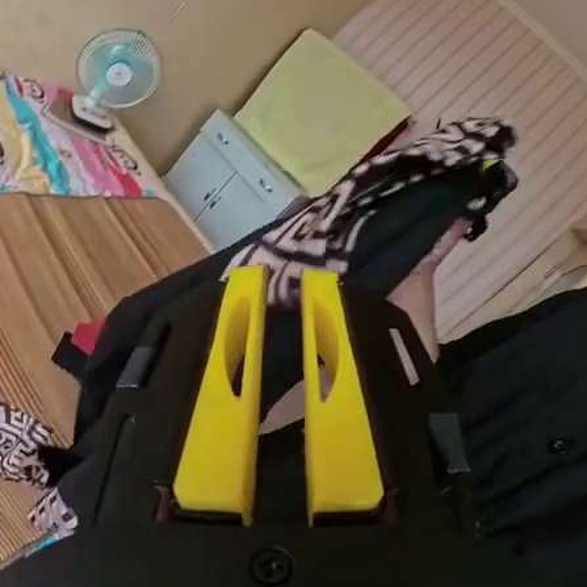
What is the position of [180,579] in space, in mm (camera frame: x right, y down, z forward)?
(-17, 44, 45)

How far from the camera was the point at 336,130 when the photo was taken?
6.877ft

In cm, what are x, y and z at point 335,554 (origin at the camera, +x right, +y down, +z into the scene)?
(0.7, 4.1, 4.9)

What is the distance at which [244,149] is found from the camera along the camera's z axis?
2.003 meters

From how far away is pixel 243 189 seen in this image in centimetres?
201.8

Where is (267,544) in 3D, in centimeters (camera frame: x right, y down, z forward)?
(-0.4, 3.9, 5.1)

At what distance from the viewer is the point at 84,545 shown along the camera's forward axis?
1.85 inches

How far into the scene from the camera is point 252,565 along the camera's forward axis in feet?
0.159

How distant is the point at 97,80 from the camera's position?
140.8 cm

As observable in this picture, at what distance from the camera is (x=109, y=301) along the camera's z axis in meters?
1.114

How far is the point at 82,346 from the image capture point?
32.41 inches

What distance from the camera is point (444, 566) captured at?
0.047 metres

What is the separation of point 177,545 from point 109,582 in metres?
0.013
